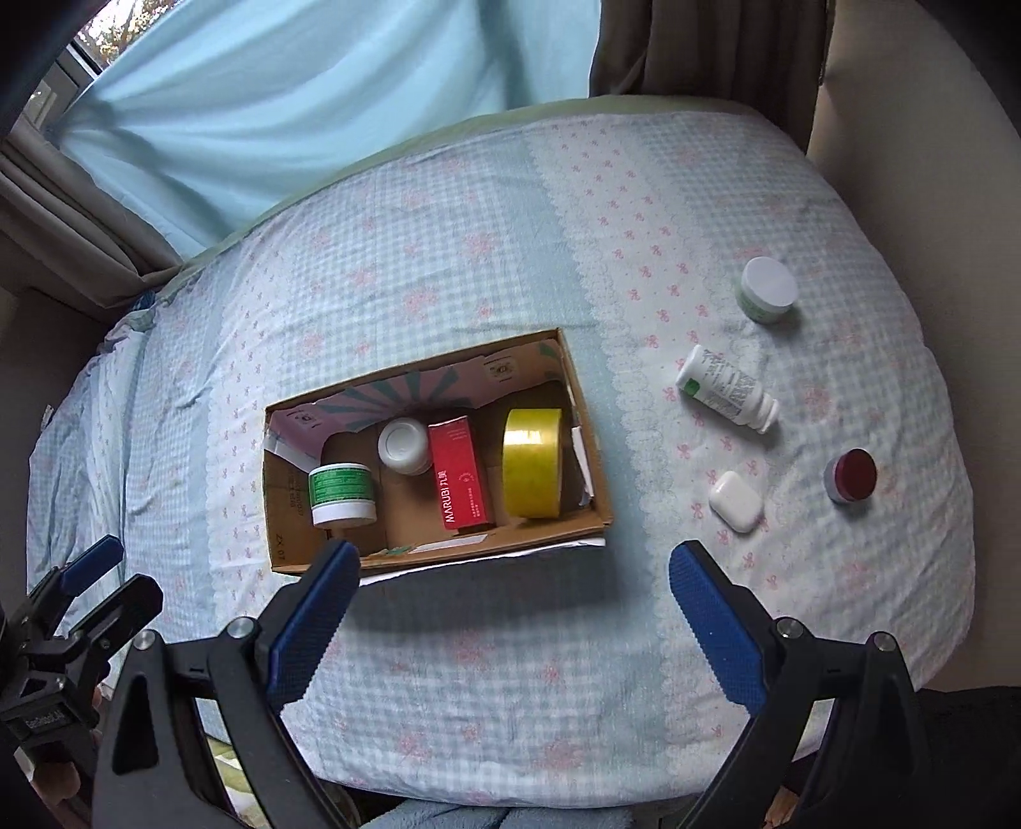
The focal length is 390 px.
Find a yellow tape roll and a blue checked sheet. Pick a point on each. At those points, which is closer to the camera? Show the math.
Yellow tape roll: at (533, 470), depth ≈ 29.6 cm
Blue checked sheet: at (554, 678), depth ≈ 32.6 cm
Comparison: 29.6 < 32.6
Closer: yellow tape roll
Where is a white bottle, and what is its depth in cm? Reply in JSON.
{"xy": [707, 378], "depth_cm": 33.0}
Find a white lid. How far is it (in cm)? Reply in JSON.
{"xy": [767, 283], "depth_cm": 33.8}
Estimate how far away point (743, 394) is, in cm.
31.9
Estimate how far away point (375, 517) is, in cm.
37.6
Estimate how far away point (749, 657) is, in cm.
6.3
